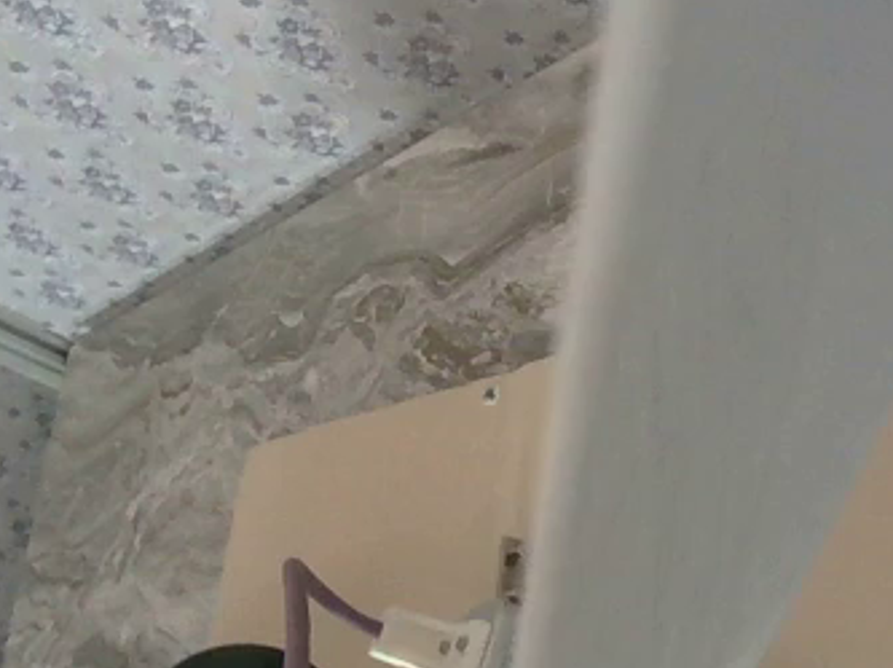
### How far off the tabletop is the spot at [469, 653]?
Relative to the tabletop, the height of the spot at [469, 653] is 12.2 centimetres.

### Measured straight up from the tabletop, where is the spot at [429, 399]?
Relative to the tabletop, the height of the spot at [429, 399] is 0.0 centimetres.

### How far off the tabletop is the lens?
The camera is 41.7 centimetres above the tabletop.

